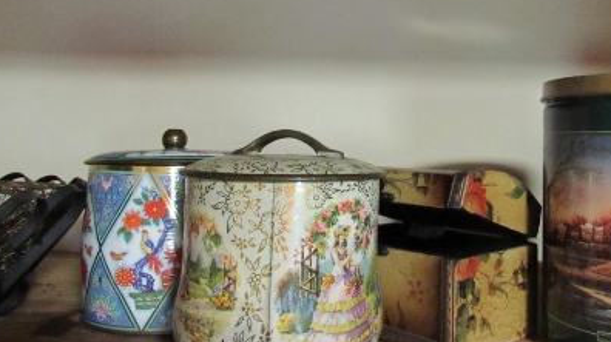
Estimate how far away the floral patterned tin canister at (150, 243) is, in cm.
56.8
